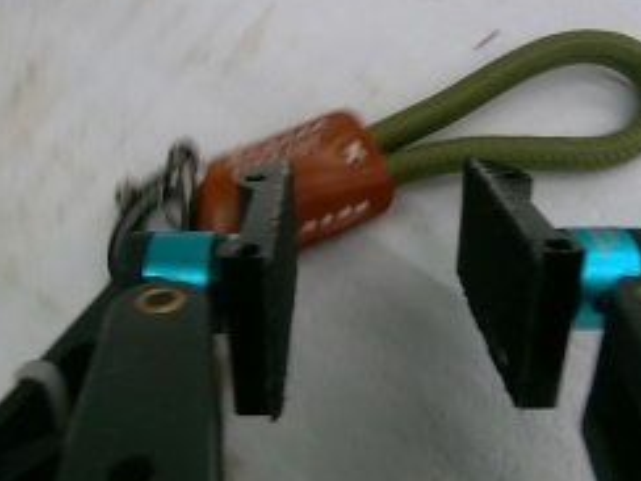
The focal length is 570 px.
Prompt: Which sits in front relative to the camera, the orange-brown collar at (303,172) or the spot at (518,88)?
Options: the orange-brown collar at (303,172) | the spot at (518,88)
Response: the orange-brown collar at (303,172)

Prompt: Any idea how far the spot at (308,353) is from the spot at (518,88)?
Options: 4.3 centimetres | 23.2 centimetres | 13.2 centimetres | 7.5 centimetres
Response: 7.5 centimetres

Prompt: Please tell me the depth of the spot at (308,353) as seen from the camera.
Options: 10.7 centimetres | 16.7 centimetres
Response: 10.7 centimetres

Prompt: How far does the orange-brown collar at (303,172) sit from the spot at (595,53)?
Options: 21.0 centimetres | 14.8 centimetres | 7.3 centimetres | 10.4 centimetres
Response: 7.3 centimetres

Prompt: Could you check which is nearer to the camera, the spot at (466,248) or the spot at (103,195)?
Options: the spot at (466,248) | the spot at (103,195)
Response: the spot at (466,248)

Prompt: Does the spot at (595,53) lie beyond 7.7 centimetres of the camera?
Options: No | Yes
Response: Yes

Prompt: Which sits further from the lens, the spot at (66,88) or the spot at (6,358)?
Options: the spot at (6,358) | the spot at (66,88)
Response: the spot at (66,88)

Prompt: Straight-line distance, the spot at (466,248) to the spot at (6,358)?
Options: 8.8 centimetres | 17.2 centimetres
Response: 8.8 centimetres

